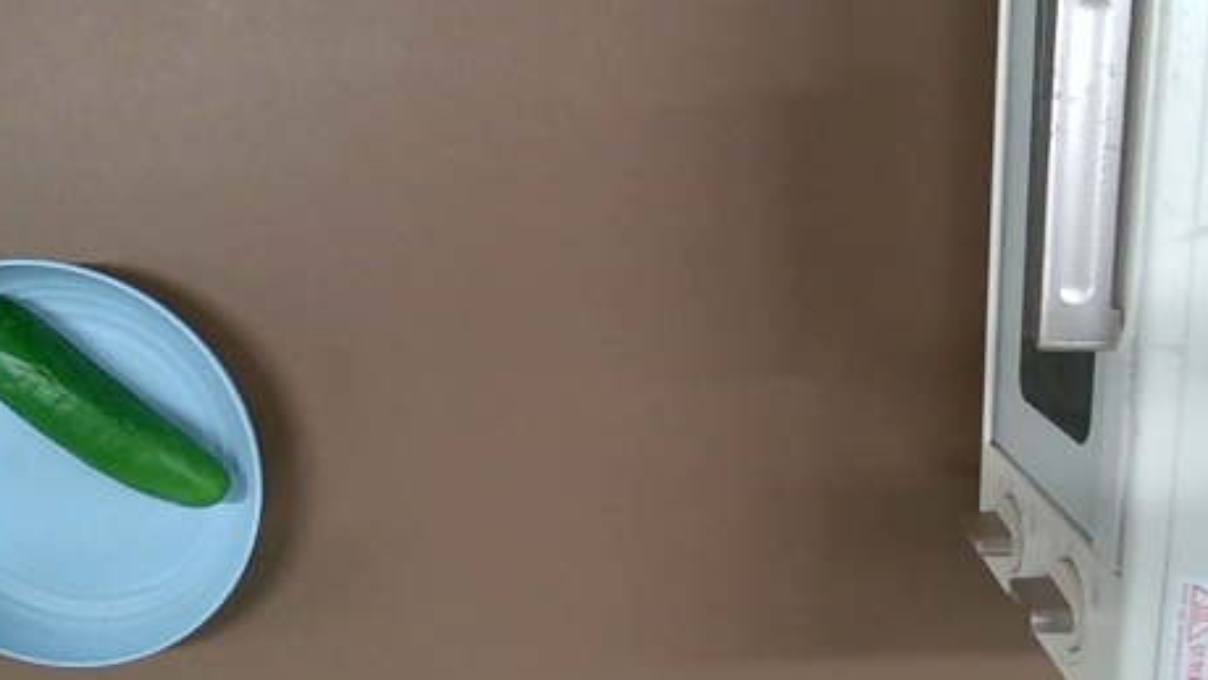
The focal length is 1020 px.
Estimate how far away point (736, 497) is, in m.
0.553
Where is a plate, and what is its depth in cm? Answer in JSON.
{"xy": [27, 550], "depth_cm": 55.7}
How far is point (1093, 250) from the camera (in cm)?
33.7
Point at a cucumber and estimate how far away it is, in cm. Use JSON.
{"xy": [9, 350], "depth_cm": 50.4}
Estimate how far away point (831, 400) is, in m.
0.541
